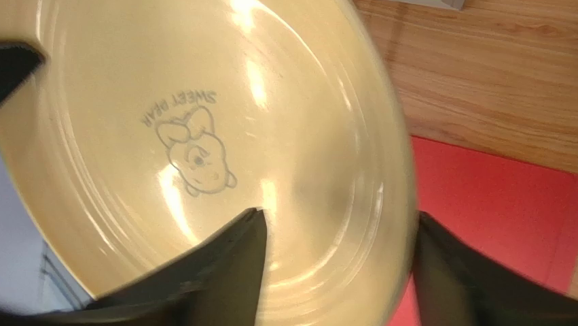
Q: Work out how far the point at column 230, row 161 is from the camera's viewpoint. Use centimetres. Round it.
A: roughly 18 centimetres
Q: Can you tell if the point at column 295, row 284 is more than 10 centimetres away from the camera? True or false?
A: true
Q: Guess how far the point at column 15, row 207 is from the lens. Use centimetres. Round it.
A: roughly 77 centimetres
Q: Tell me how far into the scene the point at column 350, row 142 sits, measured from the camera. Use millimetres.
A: roughly 137 millimetres
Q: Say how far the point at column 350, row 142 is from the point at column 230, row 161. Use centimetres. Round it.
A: roughly 6 centimetres
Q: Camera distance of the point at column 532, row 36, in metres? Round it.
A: roughly 0.25 metres
